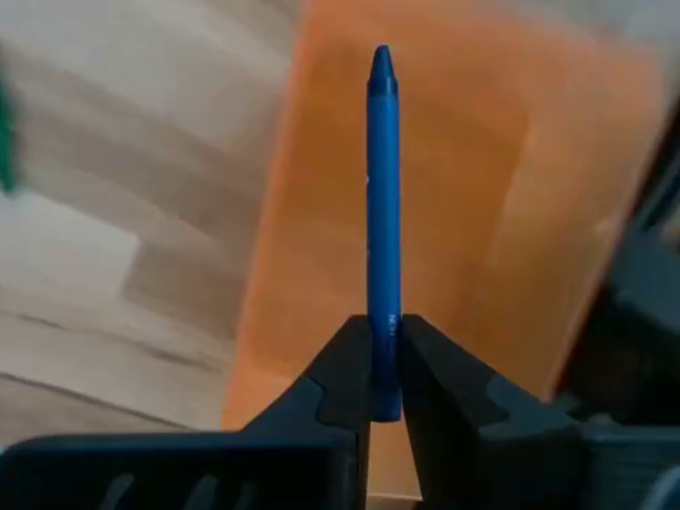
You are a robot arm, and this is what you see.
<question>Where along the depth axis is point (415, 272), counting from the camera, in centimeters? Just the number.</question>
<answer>23.0</answer>
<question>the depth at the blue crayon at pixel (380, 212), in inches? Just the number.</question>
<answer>4.0</answer>
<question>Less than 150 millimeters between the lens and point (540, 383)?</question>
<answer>nope</answer>
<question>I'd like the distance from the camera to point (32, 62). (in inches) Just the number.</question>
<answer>7.2</answer>
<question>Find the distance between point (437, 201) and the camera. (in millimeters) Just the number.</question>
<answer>220</answer>
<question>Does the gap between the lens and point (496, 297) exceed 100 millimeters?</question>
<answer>yep</answer>
